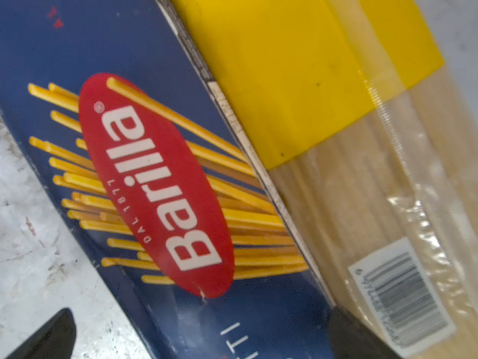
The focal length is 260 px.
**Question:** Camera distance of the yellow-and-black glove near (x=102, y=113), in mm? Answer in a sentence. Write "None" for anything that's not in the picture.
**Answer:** None

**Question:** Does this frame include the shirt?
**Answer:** No.

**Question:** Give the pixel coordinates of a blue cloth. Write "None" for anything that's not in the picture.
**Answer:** None

